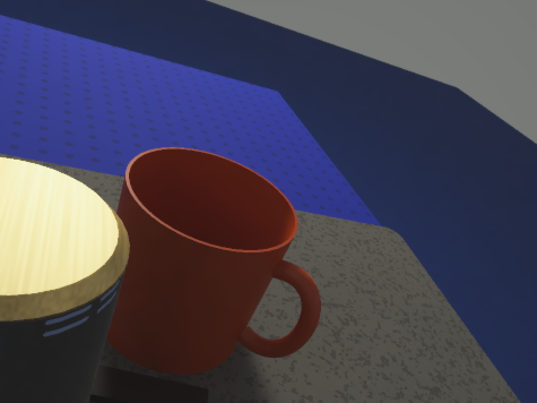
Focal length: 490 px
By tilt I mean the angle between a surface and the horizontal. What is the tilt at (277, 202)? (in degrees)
~88°.
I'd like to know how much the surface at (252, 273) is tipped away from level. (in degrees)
~89°.
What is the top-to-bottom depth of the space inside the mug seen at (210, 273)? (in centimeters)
~8 centimeters.
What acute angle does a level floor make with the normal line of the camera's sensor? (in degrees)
~28°.
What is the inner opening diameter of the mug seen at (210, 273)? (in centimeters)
~9 centimeters.
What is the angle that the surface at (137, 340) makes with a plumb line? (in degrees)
~1°.
